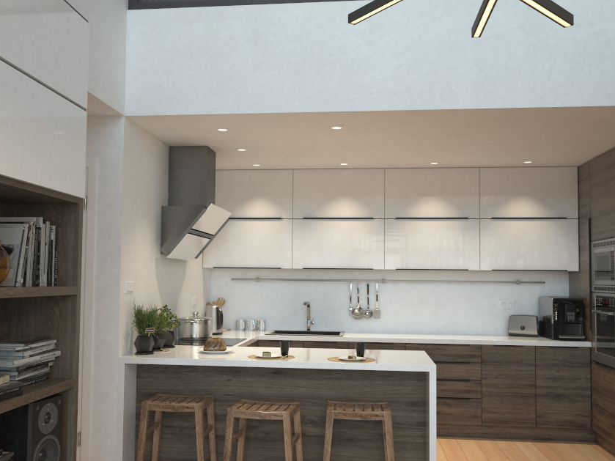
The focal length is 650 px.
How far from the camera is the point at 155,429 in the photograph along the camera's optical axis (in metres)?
4.09

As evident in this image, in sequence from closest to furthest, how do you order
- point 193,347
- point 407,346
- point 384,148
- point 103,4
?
point 103,4
point 193,347
point 384,148
point 407,346

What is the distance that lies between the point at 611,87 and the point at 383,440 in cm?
253

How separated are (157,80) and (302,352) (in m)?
2.06

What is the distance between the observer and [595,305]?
5470 mm

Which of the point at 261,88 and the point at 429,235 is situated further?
the point at 429,235

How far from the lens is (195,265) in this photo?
5.93 meters

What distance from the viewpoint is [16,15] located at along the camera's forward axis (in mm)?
2261

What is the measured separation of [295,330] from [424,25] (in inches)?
132

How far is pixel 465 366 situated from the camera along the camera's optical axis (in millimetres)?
5641

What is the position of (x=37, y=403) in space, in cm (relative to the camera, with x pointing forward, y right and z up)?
(251, -106, -68)

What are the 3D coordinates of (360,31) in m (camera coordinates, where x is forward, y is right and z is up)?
(4.10, 0.33, 1.24)

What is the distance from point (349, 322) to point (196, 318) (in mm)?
1751

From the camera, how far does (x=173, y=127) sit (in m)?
4.50

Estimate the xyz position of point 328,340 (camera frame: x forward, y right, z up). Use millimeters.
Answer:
(5751, 181, -976)

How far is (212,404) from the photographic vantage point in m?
4.14

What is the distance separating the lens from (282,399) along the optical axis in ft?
13.7

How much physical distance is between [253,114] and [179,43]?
0.67 metres

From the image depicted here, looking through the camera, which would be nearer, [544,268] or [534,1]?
[534,1]

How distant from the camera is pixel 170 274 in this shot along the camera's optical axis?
517cm

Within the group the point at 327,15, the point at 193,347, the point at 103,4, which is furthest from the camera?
the point at 193,347

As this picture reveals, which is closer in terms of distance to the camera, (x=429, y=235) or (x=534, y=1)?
(x=534, y=1)

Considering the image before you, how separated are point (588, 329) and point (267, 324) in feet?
9.57
